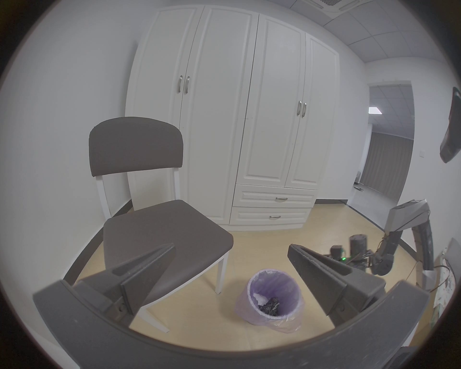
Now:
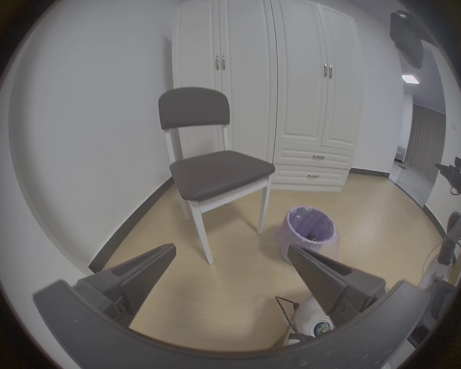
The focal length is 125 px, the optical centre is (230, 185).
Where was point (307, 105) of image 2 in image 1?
[274, 145]
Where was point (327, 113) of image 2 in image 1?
[294, 154]
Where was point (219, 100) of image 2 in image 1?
[171, 138]
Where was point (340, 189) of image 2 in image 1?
[301, 225]
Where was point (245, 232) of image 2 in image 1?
[202, 291]
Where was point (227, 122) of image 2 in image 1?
[180, 165]
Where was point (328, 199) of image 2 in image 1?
[290, 238]
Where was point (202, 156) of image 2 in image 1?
[144, 212]
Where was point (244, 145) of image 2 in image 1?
[201, 186]
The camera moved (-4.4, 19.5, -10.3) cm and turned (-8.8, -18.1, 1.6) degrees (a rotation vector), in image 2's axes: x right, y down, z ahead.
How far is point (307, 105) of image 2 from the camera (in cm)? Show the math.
In image 1: (274, 145)
Lens distortion: too large to triangulate
Estimated depth: about 73.4 cm
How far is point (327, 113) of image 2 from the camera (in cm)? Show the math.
In image 1: (294, 154)
Lens distortion: too large to triangulate
Estimated depth: about 72.5 cm
